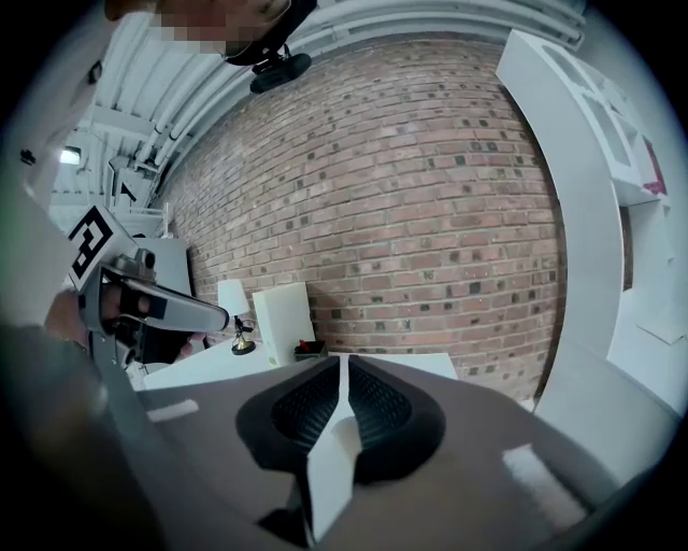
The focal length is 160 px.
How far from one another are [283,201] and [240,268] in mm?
452

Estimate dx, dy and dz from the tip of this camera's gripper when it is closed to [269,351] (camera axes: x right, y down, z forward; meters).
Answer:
(-0.242, 0.203, 0.377)

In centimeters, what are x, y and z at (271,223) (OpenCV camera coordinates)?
(-35.2, -24.9, 72.8)

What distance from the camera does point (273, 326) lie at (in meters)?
0.481

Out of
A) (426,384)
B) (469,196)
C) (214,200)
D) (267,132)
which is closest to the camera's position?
(426,384)

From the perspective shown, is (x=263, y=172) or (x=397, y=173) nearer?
(x=397, y=173)

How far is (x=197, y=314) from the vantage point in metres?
0.115

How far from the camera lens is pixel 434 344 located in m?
0.551

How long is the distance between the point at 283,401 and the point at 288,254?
27.92 inches

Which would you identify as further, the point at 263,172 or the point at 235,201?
the point at 235,201

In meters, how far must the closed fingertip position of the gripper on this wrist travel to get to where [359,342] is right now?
0.592

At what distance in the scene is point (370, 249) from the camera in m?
0.595

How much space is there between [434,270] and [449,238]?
12.6cm

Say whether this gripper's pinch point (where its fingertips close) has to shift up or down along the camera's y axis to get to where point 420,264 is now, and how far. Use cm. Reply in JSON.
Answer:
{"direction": "up", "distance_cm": 9.0}

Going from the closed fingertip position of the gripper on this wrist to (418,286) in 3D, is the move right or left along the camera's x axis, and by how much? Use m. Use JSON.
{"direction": "right", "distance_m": 0.276}

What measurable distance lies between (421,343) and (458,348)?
0.150 m

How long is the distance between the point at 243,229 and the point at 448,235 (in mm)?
972

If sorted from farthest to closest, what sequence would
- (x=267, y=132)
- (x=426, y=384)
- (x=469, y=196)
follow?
(x=267, y=132), (x=469, y=196), (x=426, y=384)

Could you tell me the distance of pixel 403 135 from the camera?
502 mm

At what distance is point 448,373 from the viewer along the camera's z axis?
0.403 meters

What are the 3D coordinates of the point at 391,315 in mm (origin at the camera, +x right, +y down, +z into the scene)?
(182, 157, 595)

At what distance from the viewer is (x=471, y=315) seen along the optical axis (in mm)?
500

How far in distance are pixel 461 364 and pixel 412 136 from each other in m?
0.927

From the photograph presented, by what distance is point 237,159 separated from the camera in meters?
0.780

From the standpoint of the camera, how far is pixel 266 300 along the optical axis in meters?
0.470

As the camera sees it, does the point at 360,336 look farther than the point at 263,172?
No

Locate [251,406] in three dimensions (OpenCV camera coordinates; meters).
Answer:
(-0.035, 0.050, 0.047)
